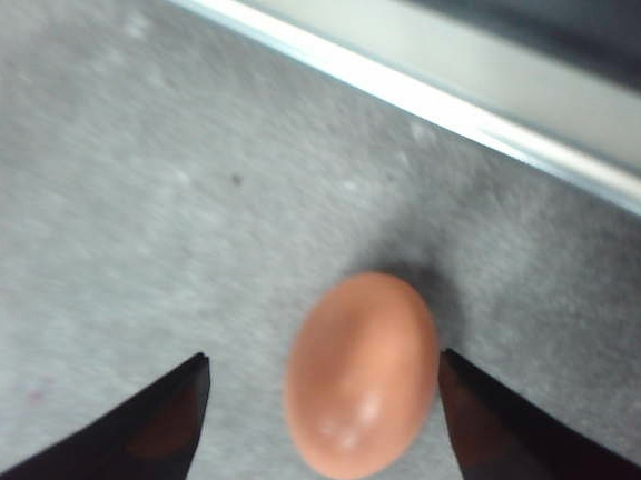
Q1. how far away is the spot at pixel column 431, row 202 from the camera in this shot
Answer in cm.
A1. ~17.1 cm

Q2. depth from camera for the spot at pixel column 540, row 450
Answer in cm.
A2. ~7.6 cm

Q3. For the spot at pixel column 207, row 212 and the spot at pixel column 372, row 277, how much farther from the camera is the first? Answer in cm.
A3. ~4.2 cm

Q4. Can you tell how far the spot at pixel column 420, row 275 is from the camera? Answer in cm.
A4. ~16.8 cm

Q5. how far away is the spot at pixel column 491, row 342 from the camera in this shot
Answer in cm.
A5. ~16.0 cm

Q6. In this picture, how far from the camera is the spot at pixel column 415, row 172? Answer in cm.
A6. ~17.4 cm

